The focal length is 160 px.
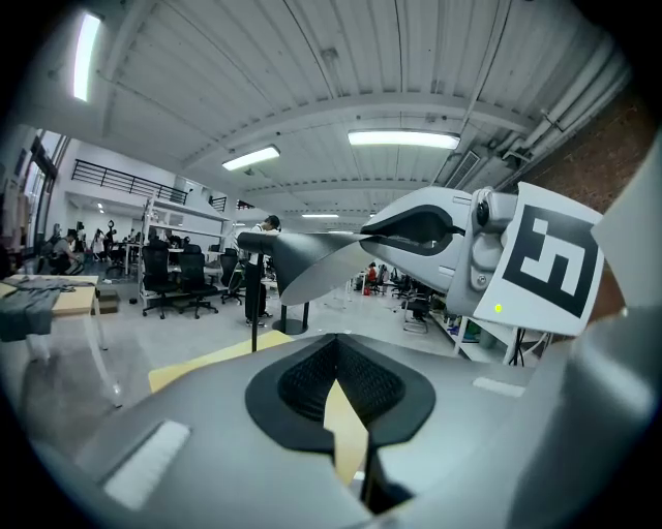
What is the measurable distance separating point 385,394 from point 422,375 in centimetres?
2.0

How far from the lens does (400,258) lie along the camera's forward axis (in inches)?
5.08

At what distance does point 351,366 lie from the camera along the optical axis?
82mm

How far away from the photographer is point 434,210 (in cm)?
11.8

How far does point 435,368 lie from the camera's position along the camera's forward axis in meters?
0.060

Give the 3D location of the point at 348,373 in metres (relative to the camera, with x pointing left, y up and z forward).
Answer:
(-0.011, -0.070, 0.085)

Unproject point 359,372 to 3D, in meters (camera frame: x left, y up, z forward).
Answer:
(-0.017, -0.062, 0.075)

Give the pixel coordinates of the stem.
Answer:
(254, 314)

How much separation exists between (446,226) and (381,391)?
0.429 ft

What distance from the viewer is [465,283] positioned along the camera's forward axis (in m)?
0.097

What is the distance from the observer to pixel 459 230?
10.6 cm

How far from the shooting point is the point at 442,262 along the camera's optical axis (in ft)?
0.358

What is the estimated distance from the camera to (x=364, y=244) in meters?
0.151
